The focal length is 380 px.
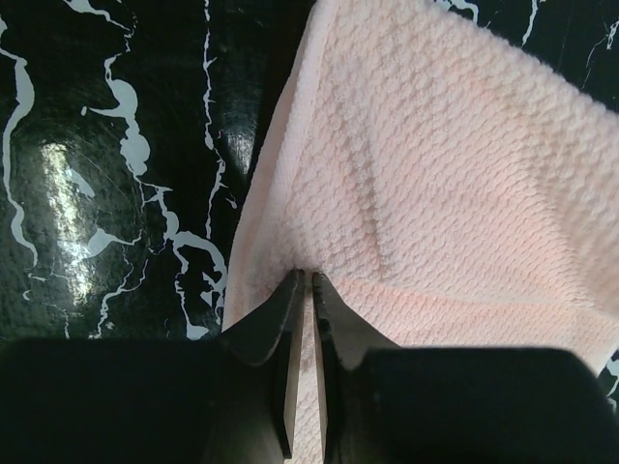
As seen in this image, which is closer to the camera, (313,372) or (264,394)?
(264,394)

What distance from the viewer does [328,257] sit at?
146 mm

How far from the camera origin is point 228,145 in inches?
5.02

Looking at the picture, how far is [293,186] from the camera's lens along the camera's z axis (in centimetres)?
13.3

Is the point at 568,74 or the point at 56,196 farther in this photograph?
the point at 568,74

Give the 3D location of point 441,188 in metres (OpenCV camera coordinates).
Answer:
(0.053, -0.019, 0.152)

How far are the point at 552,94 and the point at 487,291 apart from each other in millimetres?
90

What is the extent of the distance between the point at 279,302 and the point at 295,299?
0.041ft

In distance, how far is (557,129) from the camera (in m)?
0.158

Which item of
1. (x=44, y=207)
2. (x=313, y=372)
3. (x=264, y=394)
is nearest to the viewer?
(x=264, y=394)

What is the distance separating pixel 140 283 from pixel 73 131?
0.175 feet

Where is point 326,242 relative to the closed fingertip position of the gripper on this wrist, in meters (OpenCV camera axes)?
(0.008, -0.017, -0.006)

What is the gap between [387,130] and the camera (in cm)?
13.6

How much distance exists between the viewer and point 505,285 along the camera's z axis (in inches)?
7.12

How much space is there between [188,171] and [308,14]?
0.213 feet

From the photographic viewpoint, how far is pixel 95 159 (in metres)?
0.115

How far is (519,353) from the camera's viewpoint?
0.112 ft

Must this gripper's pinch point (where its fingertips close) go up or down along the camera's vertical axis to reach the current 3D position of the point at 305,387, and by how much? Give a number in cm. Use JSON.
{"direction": "down", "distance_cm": 4.7}

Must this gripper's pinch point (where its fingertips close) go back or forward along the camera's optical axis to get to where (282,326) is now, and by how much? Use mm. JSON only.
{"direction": "back", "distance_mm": 56}

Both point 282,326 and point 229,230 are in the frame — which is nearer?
point 282,326

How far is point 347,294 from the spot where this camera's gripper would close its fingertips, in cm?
1.8

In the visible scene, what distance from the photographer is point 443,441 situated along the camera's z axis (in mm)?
30

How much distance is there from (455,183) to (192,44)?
0.357 ft

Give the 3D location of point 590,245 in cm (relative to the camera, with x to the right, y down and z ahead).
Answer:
(13.4, 0.5, 17.9)

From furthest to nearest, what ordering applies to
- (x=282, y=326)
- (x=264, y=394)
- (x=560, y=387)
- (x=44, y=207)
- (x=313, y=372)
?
(x=313, y=372), (x=44, y=207), (x=282, y=326), (x=264, y=394), (x=560, y=387)

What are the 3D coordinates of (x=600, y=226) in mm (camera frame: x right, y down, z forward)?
(134, -4, 172)

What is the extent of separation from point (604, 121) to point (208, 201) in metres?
0.170
